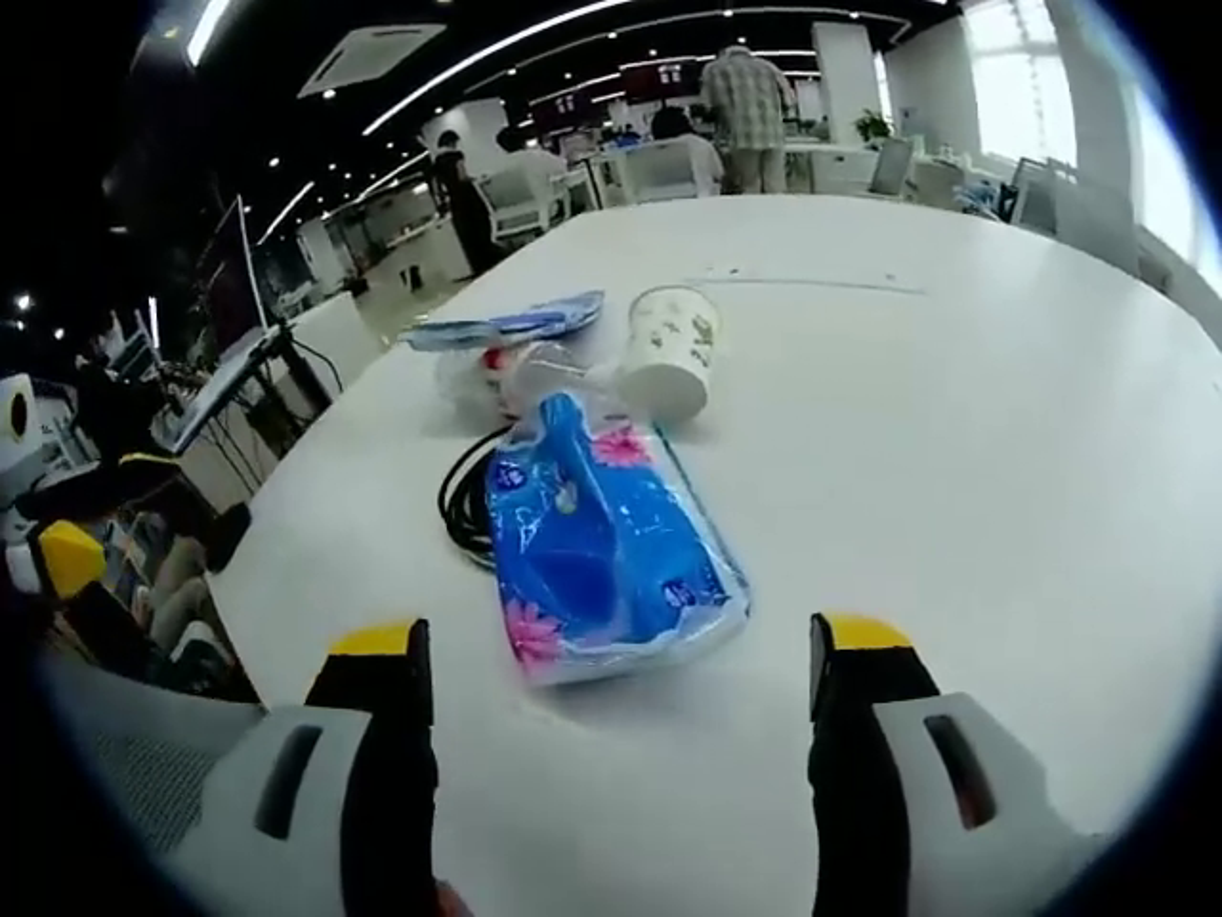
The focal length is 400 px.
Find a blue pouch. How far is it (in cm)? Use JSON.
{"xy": [617, 574], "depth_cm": 15.0}
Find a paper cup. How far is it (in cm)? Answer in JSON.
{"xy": [673, 319], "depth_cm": 24.9}
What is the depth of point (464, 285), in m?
3.60
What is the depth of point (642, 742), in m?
0.13
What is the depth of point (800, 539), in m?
0.18
